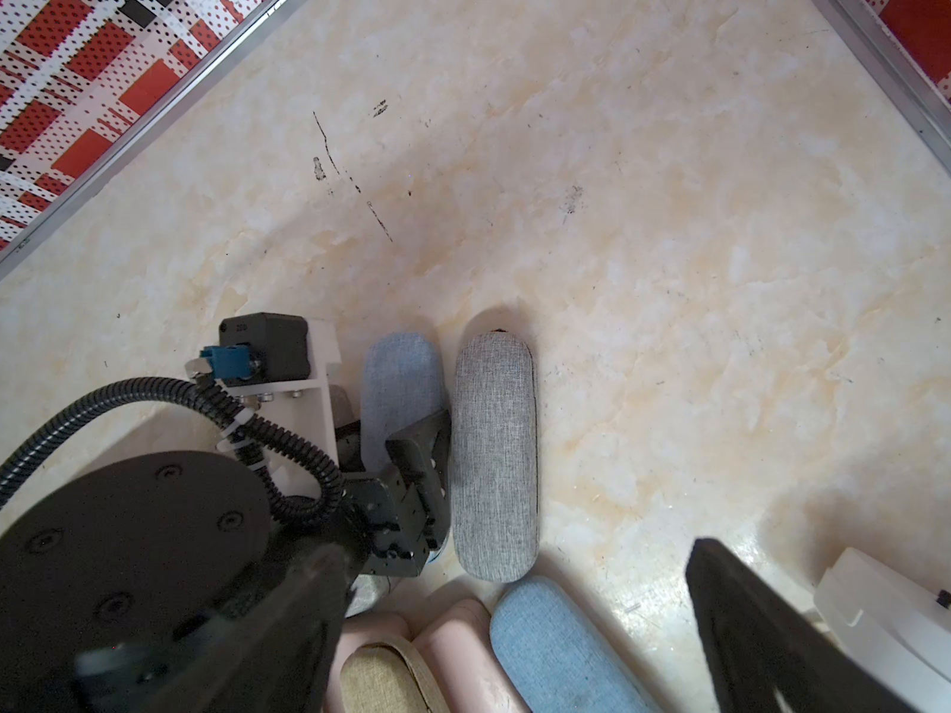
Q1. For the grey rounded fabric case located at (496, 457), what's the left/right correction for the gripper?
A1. 0.014 m left

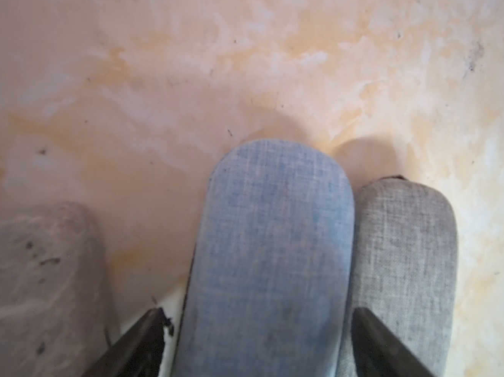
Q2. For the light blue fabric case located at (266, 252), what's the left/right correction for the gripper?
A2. 0.004 m right

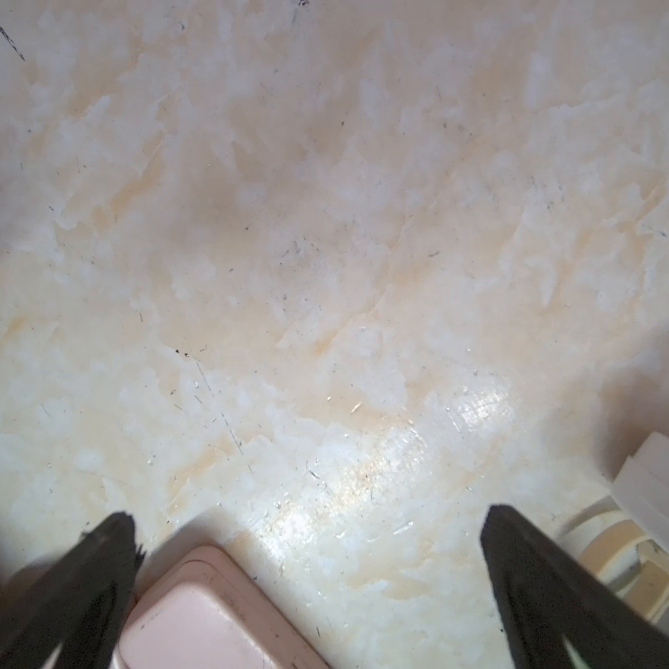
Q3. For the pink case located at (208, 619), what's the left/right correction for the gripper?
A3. 0.054 m left

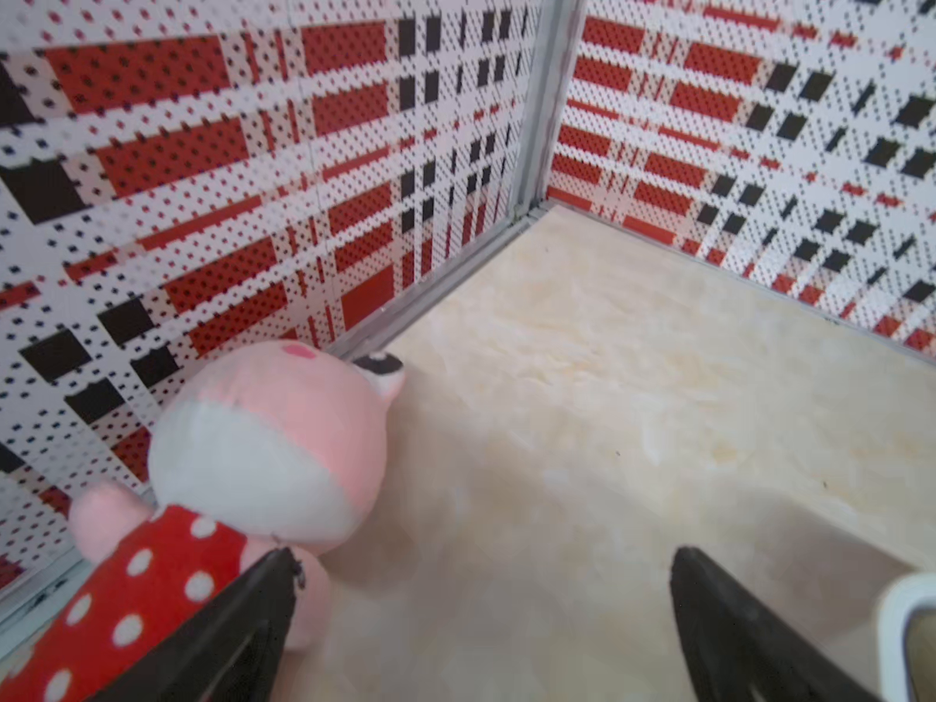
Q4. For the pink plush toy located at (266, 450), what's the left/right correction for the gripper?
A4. 0.084 m left

